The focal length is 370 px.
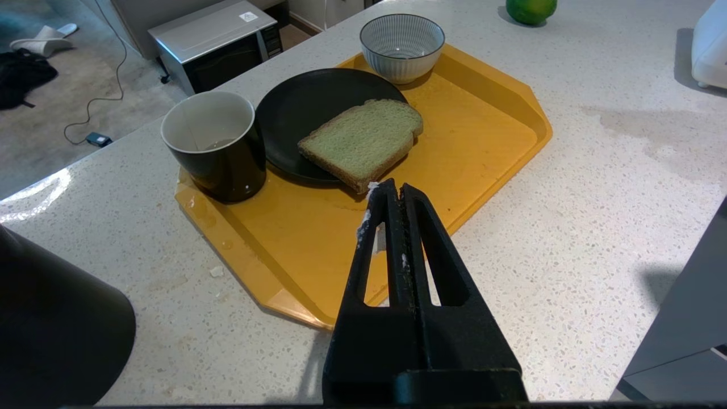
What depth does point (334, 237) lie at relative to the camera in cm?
39.8

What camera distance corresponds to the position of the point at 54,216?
423 millimetres

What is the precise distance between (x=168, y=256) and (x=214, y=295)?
7.6 cm

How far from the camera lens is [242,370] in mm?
316

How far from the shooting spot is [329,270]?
0.376 meters

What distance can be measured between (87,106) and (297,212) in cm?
213.5

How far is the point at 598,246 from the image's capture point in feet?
1.272

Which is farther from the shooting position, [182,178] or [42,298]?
[182,178]

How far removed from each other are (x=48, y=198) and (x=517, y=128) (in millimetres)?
596

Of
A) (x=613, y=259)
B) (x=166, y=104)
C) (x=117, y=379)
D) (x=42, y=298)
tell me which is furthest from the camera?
(x=166, y=104)

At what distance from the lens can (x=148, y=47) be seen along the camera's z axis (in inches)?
73.24

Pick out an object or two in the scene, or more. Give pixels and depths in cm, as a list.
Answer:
- yellow tray (489,125): 49.7 cm

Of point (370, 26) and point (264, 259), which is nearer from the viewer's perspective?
point (264, 259)

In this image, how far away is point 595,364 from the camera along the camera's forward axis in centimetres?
32.1

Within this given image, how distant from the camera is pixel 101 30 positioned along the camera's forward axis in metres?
2.369

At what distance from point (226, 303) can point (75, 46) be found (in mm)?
2782

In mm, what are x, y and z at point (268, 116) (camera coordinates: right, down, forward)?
(-125, -121, 478)

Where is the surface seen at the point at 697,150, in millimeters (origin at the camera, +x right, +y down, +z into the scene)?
(424, -75, 464)
